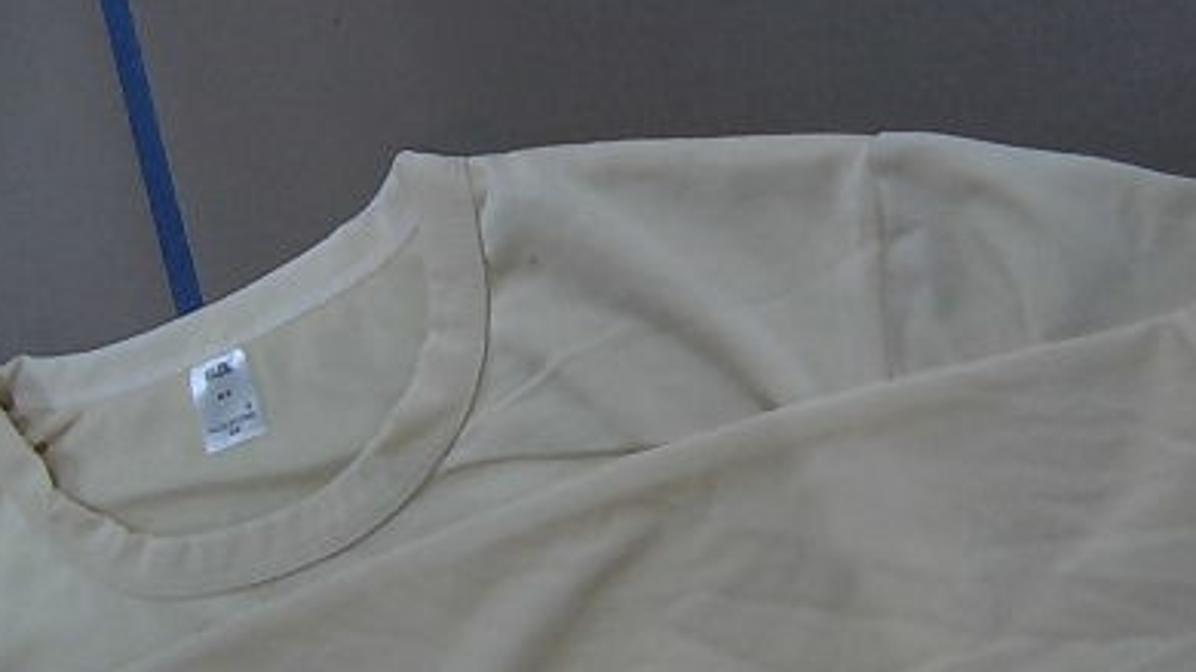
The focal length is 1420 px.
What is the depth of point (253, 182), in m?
0.411
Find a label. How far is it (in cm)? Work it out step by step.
Pixel: (222, 382)
Opposite edges: (215, 357), (237, 443)
Span in the image = √((237 - 215)² + (443 - 357)²) = 89 px
True span ≈ 2.6 cm
Distance from the camera = focal length × true span / span in the image = 1420 × 2.6 / 89 = 41.5 cm
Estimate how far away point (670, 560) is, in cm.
34.7
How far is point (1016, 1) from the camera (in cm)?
32.8
